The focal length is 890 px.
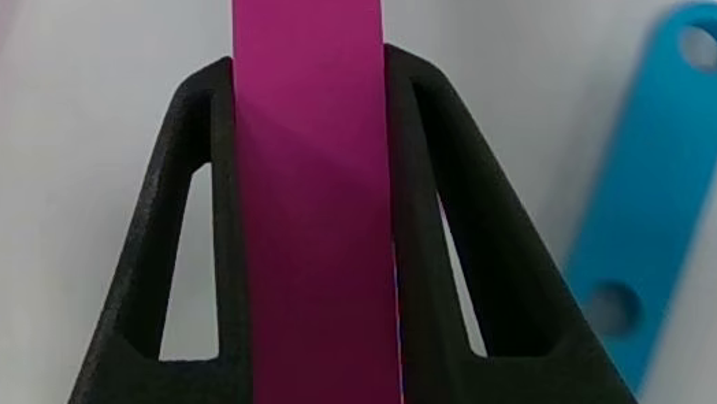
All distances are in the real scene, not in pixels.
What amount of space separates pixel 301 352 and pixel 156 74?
73 millimetres

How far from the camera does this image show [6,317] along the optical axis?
0.158 meters

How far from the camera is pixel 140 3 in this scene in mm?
167

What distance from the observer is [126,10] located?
16.7cm

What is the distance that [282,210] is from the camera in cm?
11.6

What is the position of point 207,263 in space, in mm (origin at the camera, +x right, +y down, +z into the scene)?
(-28, 11, 163)

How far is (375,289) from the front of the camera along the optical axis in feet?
0.385

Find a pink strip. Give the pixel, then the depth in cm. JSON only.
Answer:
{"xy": [307, 30], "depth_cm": 11.8}

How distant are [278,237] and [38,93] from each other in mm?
74

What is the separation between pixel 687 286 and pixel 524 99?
4.4 centimetres

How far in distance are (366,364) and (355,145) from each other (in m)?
0.028

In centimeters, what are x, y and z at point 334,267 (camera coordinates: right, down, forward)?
(-0.4, 0.8, 11.7)

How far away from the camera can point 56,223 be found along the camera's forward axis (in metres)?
0.161

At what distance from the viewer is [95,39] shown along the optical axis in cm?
16.6

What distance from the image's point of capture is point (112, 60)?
6.51 inches
